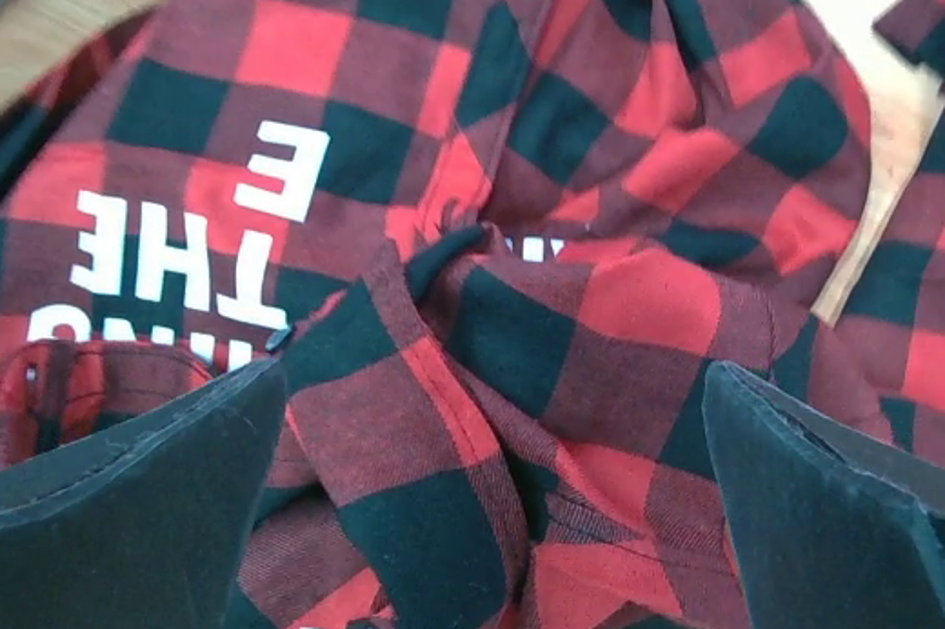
Figure out the distance from the fingertips to the red-and-black plaid shirt near <520, 142>. I need it in cm. No need to be exact. Say it as you would aloud. -> Seventeen centimetres
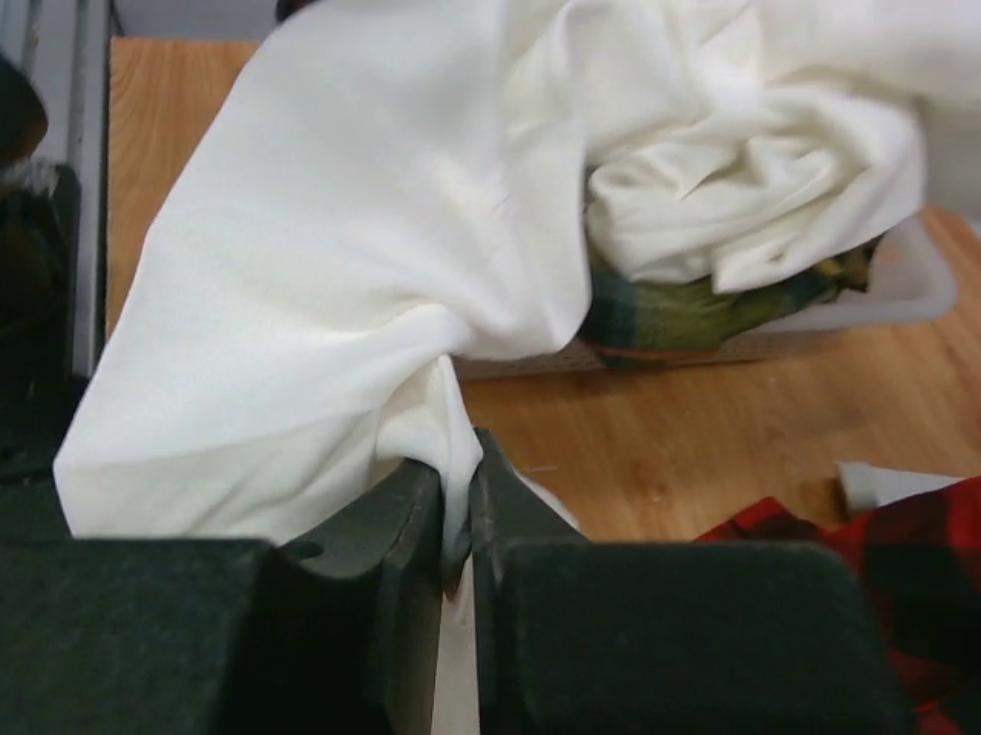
Figure out the distance from the fingertips to the red cloth near <911, 550>. I need it in cm. No need to be exact. Say it as you would aloud. -> Twenty centimetres
